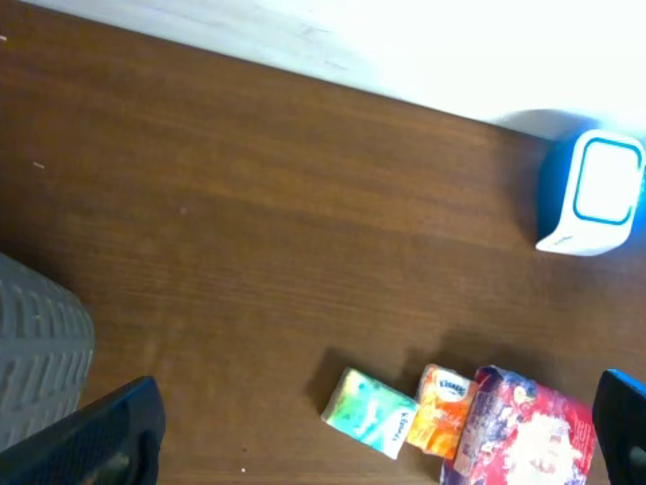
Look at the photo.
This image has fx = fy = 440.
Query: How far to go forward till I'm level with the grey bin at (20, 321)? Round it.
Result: 11 cm
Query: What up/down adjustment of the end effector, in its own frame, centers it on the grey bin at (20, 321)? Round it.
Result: 6 cm down
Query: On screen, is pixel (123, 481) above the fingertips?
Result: No
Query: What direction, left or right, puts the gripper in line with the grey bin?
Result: Left
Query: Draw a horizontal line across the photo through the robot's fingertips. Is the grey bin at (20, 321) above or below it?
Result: Above
